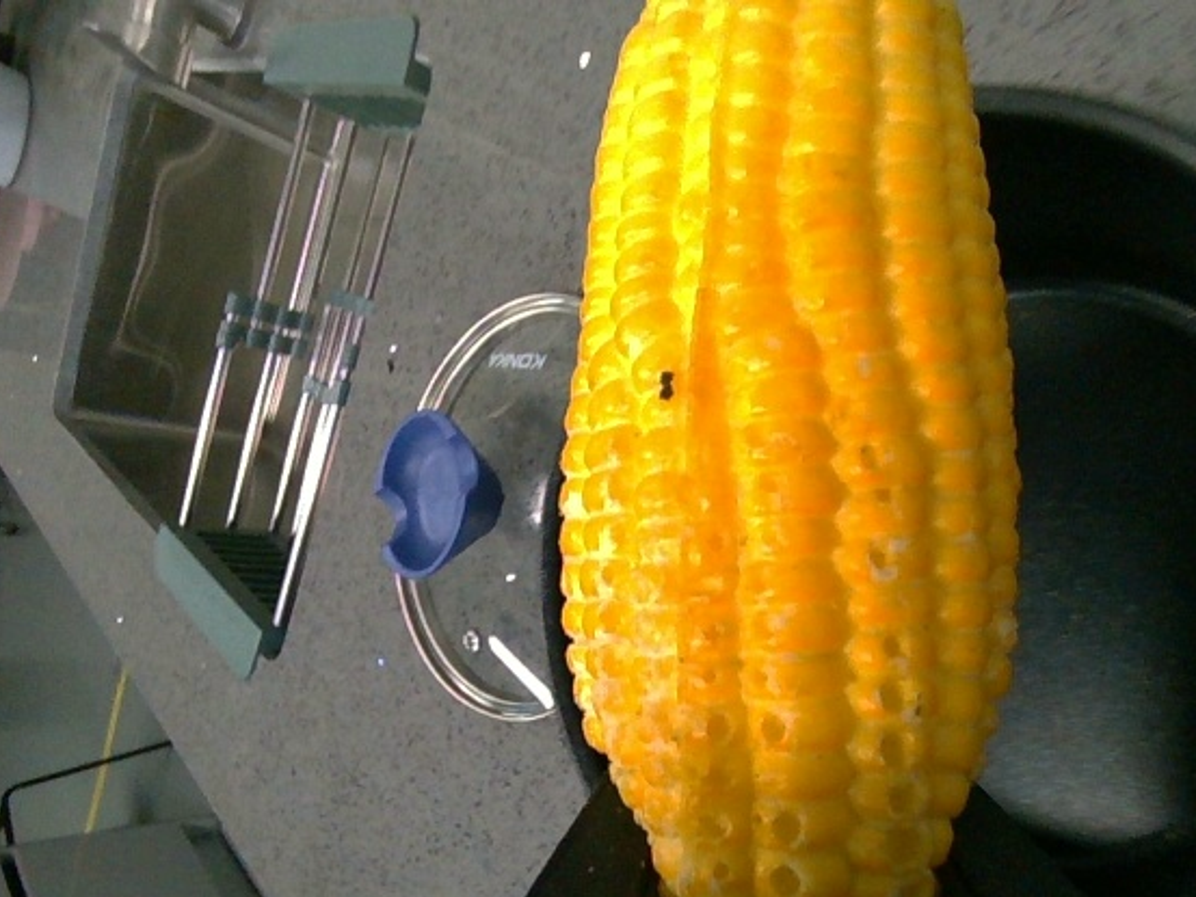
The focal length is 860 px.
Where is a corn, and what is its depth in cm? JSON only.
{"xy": [786, 498], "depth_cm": 7.0}
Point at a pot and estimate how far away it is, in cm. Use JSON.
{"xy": [1175, 608], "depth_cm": 19.7}
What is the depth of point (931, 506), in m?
0.07
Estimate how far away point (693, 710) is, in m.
0.07
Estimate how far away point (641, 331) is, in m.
0.08
